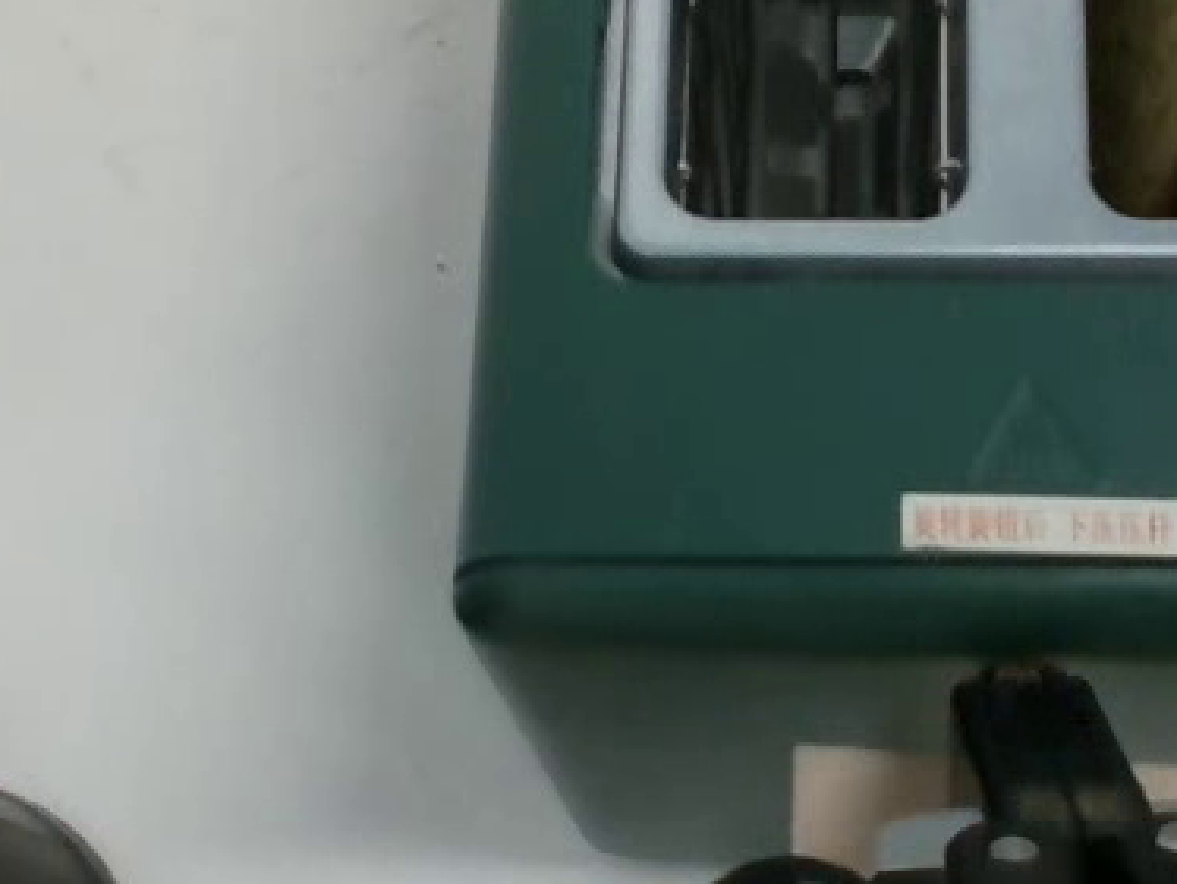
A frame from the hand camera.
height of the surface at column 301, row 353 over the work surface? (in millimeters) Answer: 0
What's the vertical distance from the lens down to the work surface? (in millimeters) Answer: 349
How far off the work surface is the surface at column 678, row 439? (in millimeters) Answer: 160
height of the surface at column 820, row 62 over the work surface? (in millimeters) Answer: 49
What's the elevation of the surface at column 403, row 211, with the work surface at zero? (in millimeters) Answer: 0
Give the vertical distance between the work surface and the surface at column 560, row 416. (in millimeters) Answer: 160
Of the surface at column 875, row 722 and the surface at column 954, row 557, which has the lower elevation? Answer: surface at column 875, row 722
